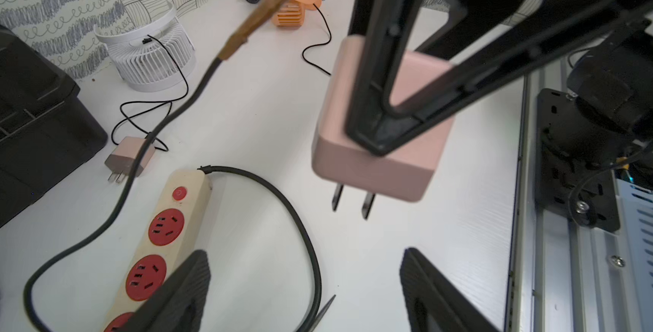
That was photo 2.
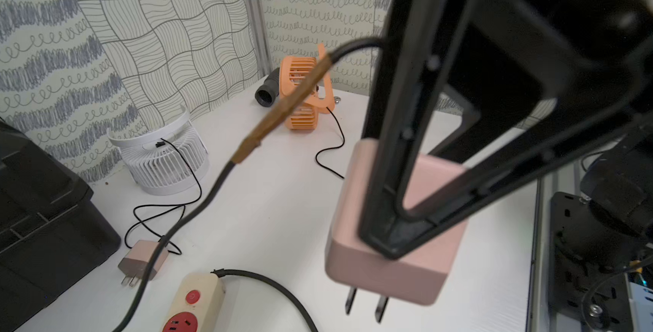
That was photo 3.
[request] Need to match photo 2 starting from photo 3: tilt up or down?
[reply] Down
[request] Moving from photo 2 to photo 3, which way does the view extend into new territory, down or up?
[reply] Up
